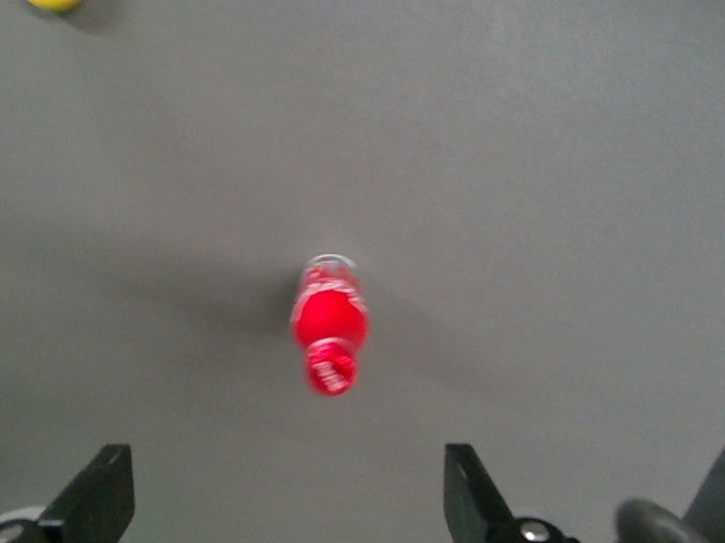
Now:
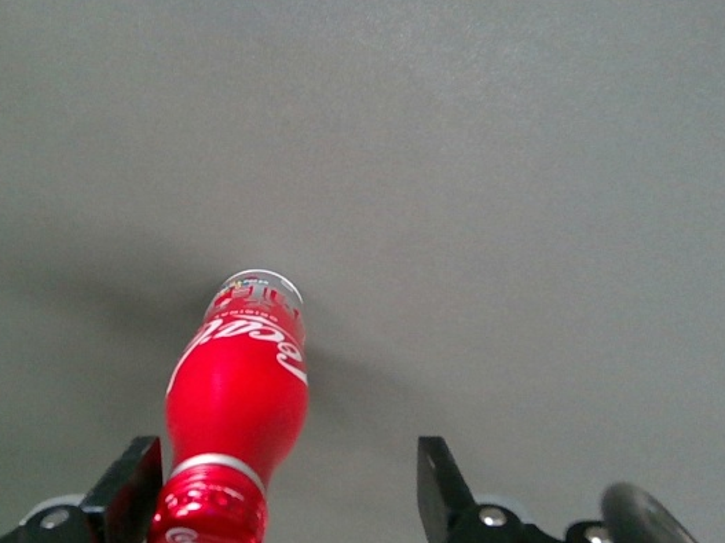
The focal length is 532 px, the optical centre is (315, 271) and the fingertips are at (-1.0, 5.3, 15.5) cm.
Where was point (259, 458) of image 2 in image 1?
[353, 341]
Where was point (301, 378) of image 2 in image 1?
[369, 315]
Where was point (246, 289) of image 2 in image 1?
[327, 265]
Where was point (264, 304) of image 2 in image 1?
[341, 273]
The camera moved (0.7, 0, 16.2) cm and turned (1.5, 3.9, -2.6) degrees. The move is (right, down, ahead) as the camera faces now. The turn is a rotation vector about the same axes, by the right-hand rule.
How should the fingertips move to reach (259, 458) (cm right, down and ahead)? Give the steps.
Same point in image 1: (353, 341)
Lens distortion: small
Corrected for the turn = (353, 341) rotated by (-1.5, -3.9, 2.6) degrees = (313, 356)
Shift in y = 356 - 458 = -102 px
Pixels from centre = 356 - 271 = 85 px
Depth = (focal length * move down - pixels from centre * move ahead) / shift = (532 * 0 - 85 * 16.2) / (-102) = (0 - 1377) / (-102) = -1377 / (-102) = 13.5 cm
Right of the camera = (x - centre x) * depth / focal length = (259 - 315) * 13.5 / 532 = -1.4 cm
Down from the camera = (y - centre y) * depth / focal length = (458 - 271) * 13.5 / 532 = 4.7 cm
Offset = (right, down, depth) - fingertips = (-1.4, 4.7, 13.5) - (-1.0, 5.3, 15.5) = (-0.4, -0.6, -2.0) cm
Would closing now pinch that exact spot? yes
